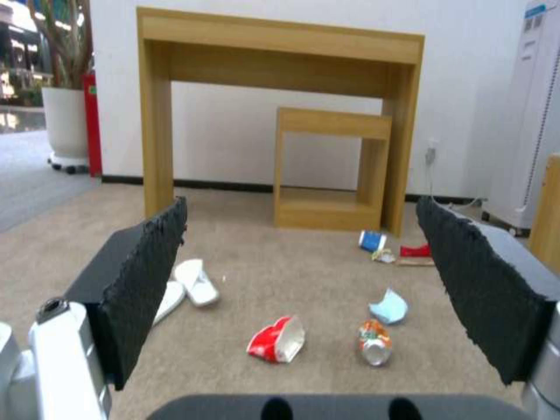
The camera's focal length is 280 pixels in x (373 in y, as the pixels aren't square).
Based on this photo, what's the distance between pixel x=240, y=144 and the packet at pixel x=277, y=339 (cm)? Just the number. 143.6
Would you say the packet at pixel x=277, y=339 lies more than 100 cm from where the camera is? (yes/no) No.
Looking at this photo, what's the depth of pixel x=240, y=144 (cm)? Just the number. 196.2
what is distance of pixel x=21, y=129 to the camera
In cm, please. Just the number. 390.2
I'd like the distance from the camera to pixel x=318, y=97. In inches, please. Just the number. 76.1
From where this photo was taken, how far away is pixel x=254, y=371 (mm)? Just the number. 674
